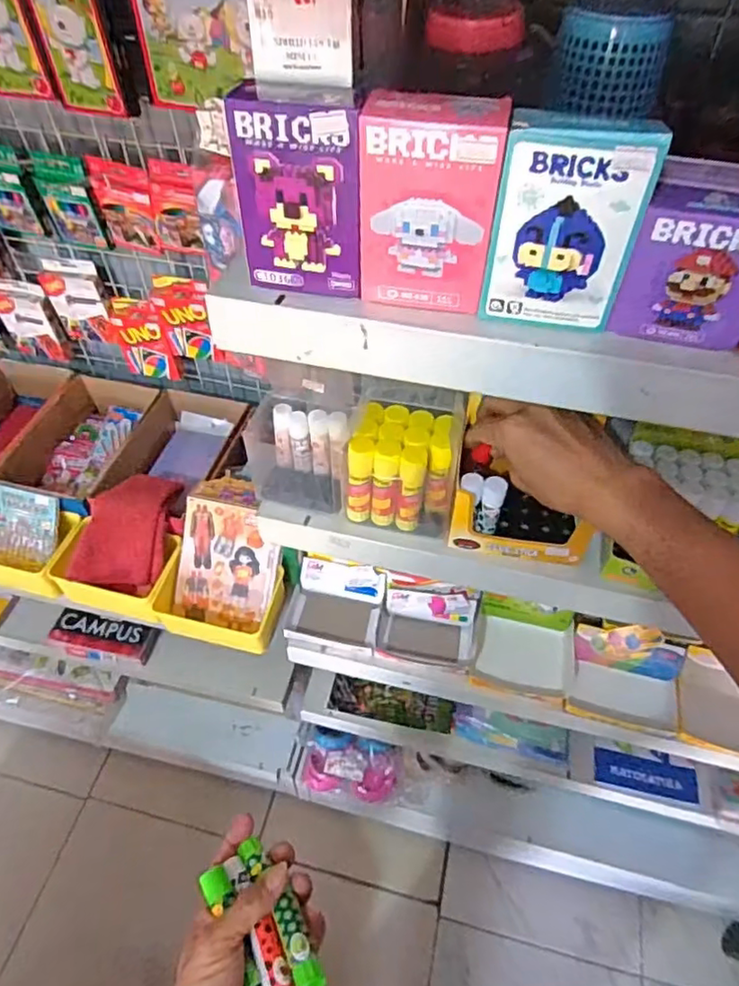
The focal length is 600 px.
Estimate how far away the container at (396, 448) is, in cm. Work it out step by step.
Endpoints: (416, 386), (391, 530)
True size ~ 13.8 cm
Size in pixels = sqrt((416 - 391)**2 + (530 - 386)**2) = 146 px
Distance = focal length * true size / size in pixels = 600 * 13.8 / 146 = 56.7 cm
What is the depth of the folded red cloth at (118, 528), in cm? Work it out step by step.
Endpoints: (141, 474), (110, 590)
True size ~ 16.6 cm
Size in pixels = sqrt((141 - 110)**2 + (590 - 474)**2) = 120 px
Distance = focal length * true size / size in pixels = 600 * 16.6 / 120 = 83.0 cm
